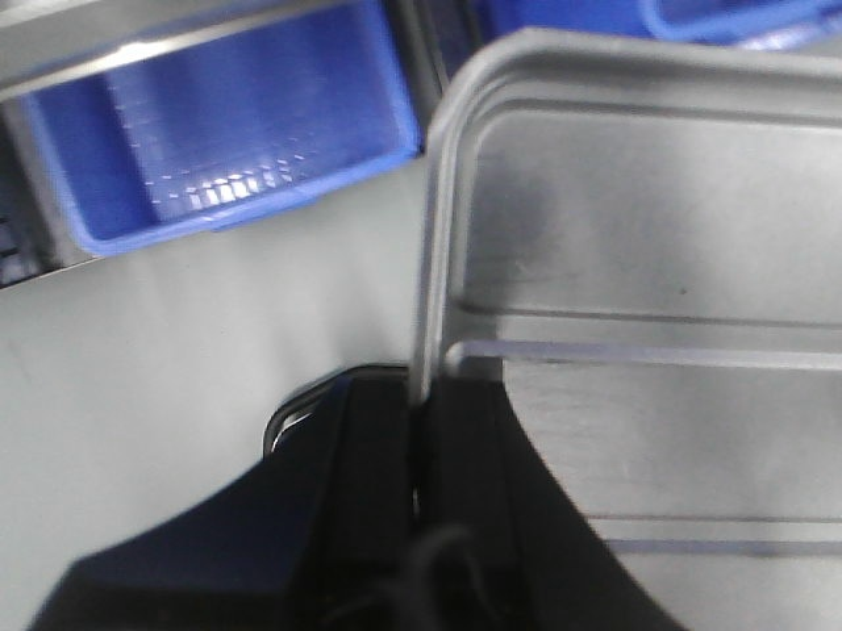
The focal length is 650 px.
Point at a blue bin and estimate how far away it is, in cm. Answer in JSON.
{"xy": [226, 132], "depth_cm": 80.6}
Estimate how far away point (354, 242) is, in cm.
88.8
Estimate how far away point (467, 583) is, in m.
0.071
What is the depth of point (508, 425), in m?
0.101
